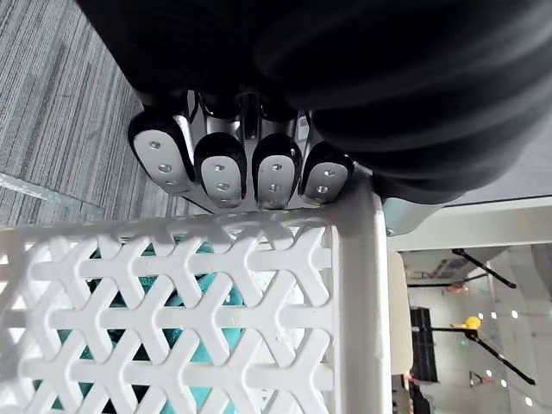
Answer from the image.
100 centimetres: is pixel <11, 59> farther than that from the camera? no
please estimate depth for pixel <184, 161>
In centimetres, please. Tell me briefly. From the viewpoint of this photo, pixel <184, 161> is 10.0 centimetres away.
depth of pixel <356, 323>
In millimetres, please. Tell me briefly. The camera sees pixel <356, 323> at a depth of 88 millimetres.
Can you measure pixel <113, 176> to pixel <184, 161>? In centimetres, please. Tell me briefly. The estimated distance from pixel <184, 161> to pixel <113, 176> is 78.8 centimetres.
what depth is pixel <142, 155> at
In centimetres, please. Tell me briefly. In this image, the depth of pixel <142, 155> is roughly 9.7 centimetres.
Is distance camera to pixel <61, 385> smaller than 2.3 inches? no
